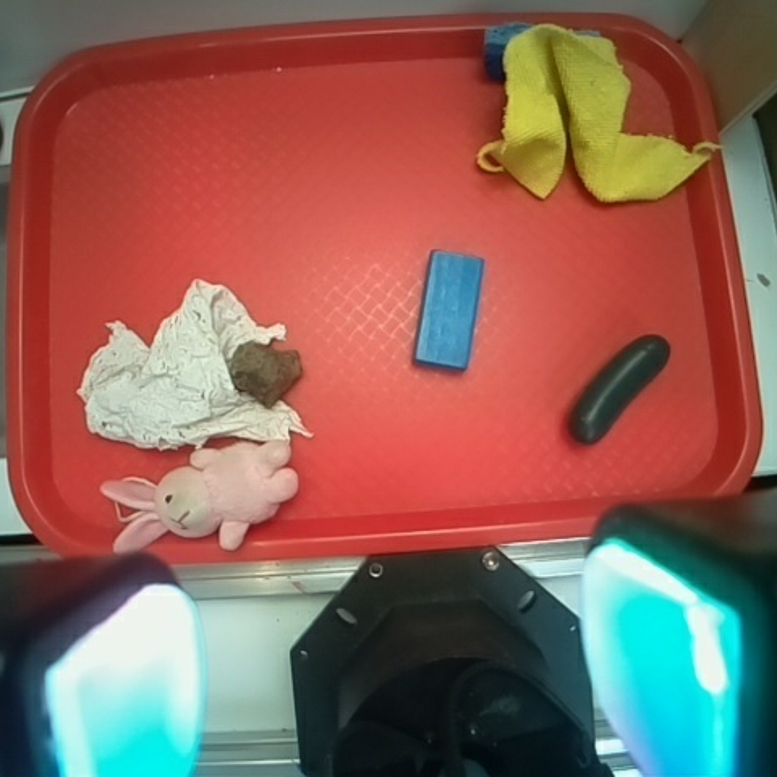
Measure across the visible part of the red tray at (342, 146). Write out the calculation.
Actual size ~ 40.3 cm
Opposite edges: (8, 313), (737, 258)
Size in pixels = sqrt((737 - 8)**2 + (313 - 258)**2) = 731 px
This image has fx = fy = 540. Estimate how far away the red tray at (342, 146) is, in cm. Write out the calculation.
Distance from the camera = focal length * actual size / size in pixels = 540 * 40.3 / 731 = 29.8 cm
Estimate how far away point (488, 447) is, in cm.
29.1
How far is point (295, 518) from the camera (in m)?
0.28
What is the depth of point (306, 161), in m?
0.30
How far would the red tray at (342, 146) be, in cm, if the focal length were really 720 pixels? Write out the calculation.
Distance from the camera = focal length * actual size / size in pixels = 720 * 40.3 / 731 = 39.7 cm
